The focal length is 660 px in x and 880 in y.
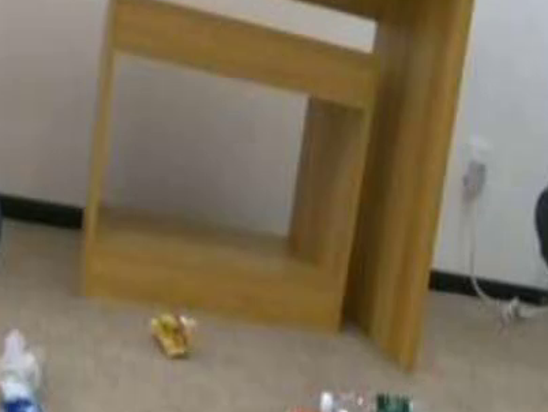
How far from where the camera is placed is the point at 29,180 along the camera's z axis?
5.647 ft

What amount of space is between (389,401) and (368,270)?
0.508 m

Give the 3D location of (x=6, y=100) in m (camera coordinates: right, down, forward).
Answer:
(-0.712, -0.210, 1.686)

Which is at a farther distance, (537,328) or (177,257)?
(537,328)

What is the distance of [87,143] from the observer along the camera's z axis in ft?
5.787

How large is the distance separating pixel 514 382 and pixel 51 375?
1008 millimetres

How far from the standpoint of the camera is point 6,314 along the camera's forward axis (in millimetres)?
1149

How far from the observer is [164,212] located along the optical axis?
6.037 ft

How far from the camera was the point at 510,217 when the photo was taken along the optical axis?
2171 millimetres

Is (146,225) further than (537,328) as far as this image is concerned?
No

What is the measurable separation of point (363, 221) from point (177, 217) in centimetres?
47.7

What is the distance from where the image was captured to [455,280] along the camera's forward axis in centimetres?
214.0

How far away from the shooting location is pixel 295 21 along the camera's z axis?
1939 mm

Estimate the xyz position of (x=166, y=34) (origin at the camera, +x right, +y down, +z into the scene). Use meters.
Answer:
(-0.219, -0.259, 1.319)

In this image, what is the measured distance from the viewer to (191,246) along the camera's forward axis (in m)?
1.505

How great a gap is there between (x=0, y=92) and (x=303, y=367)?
99.4cm

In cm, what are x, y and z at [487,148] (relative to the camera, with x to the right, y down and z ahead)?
(66.2, -13.5, 211.5)

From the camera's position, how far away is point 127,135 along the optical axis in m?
1.792

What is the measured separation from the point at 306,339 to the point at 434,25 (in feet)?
1.844

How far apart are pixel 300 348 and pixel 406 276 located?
253 millimetres

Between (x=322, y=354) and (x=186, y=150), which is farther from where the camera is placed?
(x=186, y=150)
